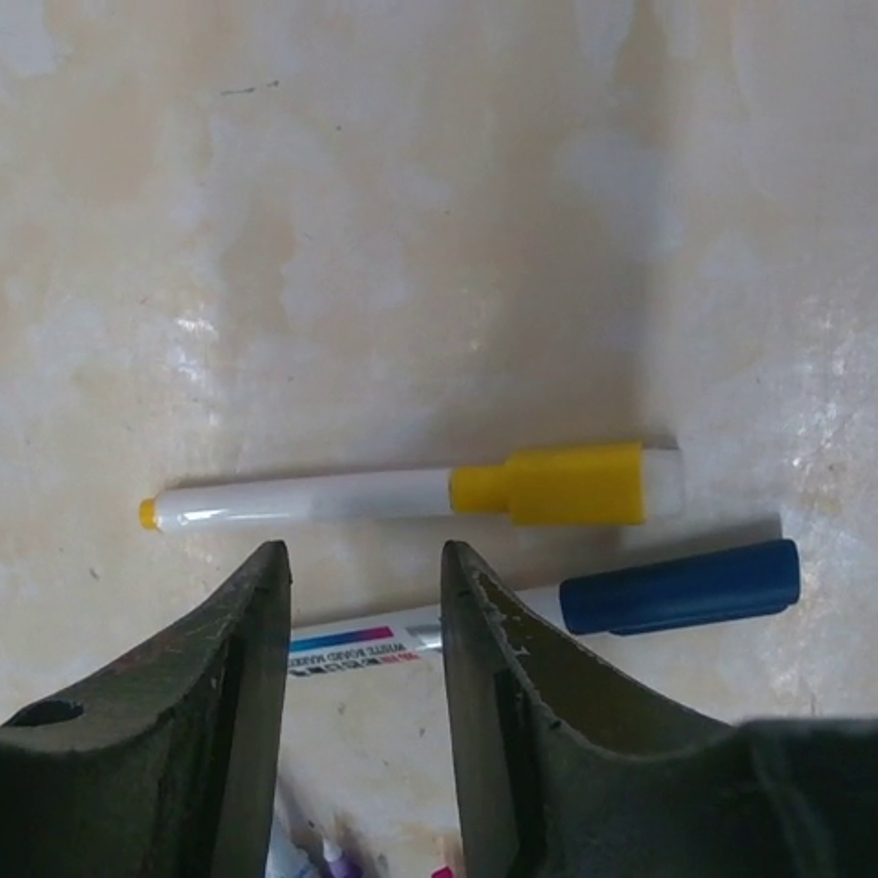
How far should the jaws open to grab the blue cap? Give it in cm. 1.2 cm
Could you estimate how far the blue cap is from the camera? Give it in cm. 13.8 cm
